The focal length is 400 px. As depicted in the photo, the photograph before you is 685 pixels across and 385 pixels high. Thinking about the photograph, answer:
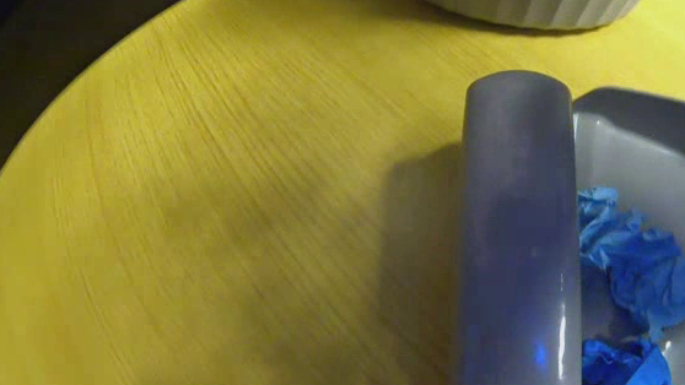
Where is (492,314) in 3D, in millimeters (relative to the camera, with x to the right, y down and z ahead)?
(37, 35, 90)

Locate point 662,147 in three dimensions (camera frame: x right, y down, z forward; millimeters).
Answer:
(148, -33, 143)

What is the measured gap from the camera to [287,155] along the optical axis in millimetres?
188

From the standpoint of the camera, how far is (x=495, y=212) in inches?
3.95

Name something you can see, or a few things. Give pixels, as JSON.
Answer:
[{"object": "yellow wooden desk", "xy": [222, 244]}]

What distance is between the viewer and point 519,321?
86 millimetres

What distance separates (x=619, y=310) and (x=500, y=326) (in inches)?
2.88

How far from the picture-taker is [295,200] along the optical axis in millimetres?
178

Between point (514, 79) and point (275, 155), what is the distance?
0.114m

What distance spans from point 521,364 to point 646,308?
7.6cm

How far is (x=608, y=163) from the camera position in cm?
14.7

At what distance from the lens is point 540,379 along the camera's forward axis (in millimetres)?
78

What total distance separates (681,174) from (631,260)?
0.218 ft

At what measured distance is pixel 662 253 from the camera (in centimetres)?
11.6

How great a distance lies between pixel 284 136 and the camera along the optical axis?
192 mm
